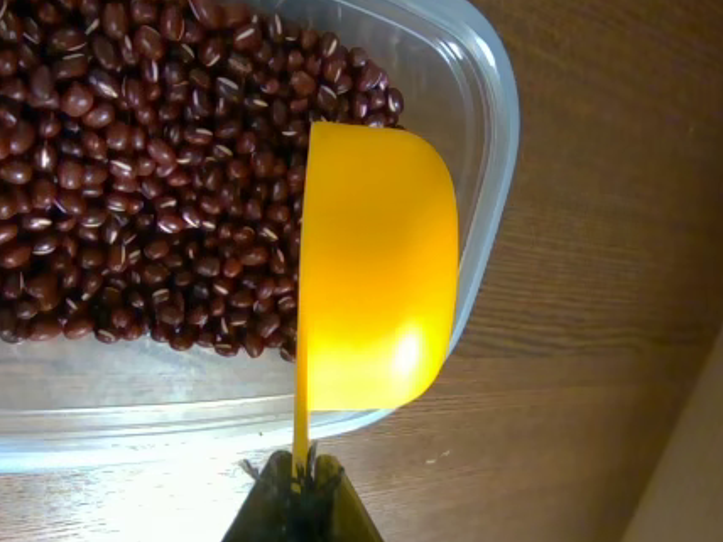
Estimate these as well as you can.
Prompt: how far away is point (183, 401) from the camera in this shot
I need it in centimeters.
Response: 20.7 centimeters

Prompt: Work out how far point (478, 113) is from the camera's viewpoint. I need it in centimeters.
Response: 15.1 centimeters

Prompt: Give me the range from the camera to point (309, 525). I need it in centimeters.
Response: 7.0 centimeters

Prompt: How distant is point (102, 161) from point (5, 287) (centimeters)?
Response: 3.9 centimeters

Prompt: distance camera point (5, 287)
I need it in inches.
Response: 4.9 inches

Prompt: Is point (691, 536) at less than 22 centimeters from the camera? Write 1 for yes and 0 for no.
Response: 0

